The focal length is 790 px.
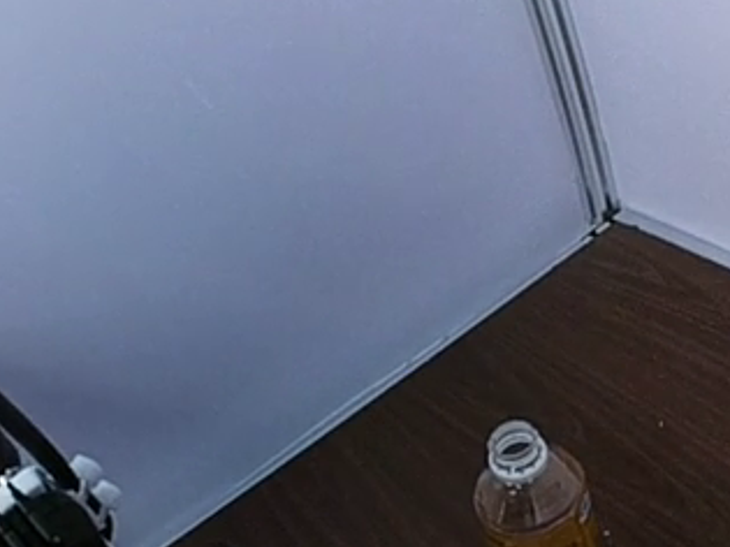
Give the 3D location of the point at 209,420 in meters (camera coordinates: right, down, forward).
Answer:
(-0.145, 0.137, 0.718)

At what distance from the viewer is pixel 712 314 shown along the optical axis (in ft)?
2.190

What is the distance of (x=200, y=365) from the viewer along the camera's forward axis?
69.6 cm

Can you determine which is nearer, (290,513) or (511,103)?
(290,513)

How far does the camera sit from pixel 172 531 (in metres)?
0.718

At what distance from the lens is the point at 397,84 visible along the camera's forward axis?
0.714 meters

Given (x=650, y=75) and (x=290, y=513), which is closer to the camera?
(x=290, y=513)

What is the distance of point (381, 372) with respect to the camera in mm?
807

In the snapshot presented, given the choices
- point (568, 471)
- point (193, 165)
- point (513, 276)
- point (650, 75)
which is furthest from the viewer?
point (513, 276)

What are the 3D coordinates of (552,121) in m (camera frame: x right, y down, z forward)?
(0.200, -0.165, 0.821)

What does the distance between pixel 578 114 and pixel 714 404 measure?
363 mm

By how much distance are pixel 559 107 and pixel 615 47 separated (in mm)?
109

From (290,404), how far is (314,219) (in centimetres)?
18.5

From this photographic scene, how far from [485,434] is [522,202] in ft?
0.939

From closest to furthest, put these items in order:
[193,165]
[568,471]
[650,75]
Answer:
[568,471], [193,165], [650,75]

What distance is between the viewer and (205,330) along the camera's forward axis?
689mm

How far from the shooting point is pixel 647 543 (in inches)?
20.08

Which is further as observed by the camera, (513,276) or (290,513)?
(513,276)

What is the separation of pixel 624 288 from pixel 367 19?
350 millimetres

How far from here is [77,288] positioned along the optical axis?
2.030ft

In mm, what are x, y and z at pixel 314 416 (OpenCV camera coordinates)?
(-51, 142, 778)

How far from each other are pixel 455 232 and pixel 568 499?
430mm

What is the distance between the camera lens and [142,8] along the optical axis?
579 mm
